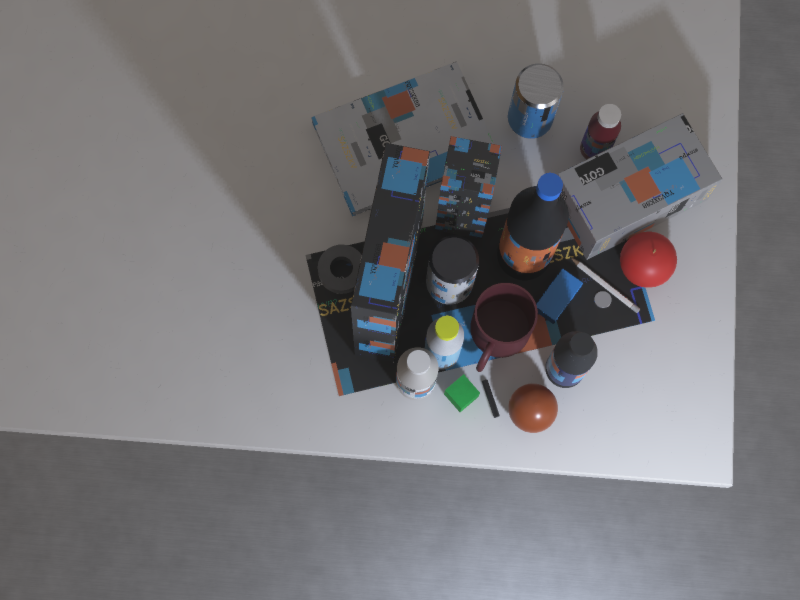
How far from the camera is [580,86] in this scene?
1963 millimetres

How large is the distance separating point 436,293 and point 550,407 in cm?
22.0

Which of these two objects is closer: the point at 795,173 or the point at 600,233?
the point at 600,233

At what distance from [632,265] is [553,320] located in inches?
5.16

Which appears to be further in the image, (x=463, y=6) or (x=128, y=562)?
(x=128, y=562)

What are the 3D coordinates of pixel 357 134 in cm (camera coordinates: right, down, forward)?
(-6.1, -23.6, 192.0)

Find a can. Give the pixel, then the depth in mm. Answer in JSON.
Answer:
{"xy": [452, 269], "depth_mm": 1765}

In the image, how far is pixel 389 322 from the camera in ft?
5.336

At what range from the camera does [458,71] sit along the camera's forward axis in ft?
6.385

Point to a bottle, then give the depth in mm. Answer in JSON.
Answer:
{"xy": [416, 373], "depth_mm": 1725}

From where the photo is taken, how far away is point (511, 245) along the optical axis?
1773 mm

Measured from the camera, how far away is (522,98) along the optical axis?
1.829 m

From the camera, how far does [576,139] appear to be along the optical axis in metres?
1.943

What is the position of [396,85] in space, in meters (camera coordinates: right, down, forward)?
(-0.005, -0.309, 1.939)

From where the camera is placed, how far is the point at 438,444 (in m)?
1.832

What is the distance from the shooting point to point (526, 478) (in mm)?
2541

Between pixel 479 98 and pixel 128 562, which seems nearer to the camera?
pixel 479 98

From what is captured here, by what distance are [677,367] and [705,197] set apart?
24.4cm

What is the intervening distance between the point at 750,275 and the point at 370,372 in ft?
3.561
